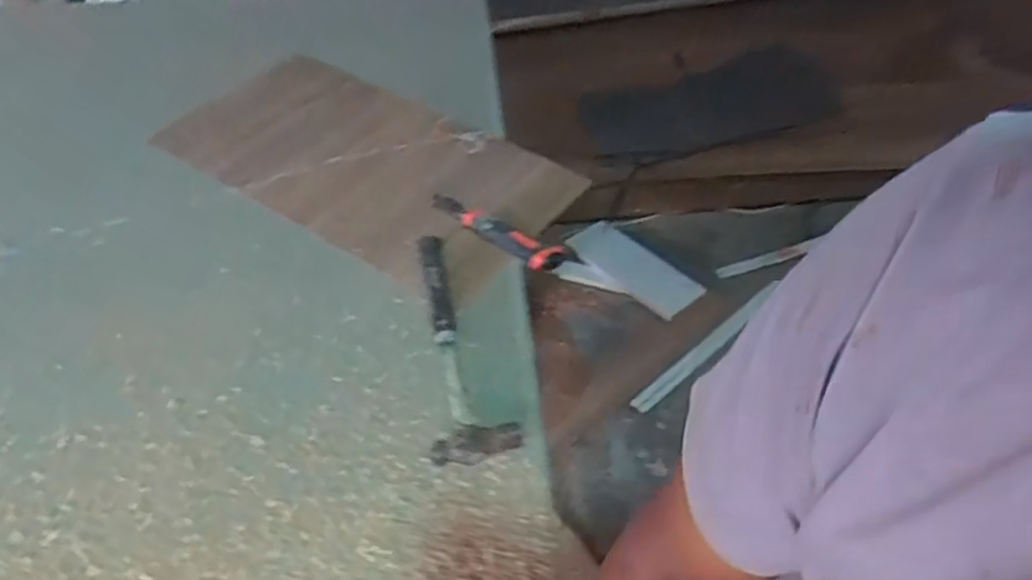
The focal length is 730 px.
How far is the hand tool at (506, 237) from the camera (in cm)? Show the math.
Edge pixels: (432, 199), (582, 262)
Physical span across the view ≈ 19.9 cm
Apparent span = √((582 − 432)² + (262 − 199)²) = 163 px
Distance from the camera = focal length × physical span ÷ apparent span = 730 × 19.9 ÷ 163 = 89.1 cm
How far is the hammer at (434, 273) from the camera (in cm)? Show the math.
Edge pixels: (437, 236), (451, 462)
Physical span across the view ≈ 24.4 cm
Apparent span = √((451 − 437)² + (462 − 236)²) = 226 px
Distance from the camera = focal length × physical span ÷ apparent span = 730 × 24.4 ÷ 226 = 78.8 cm
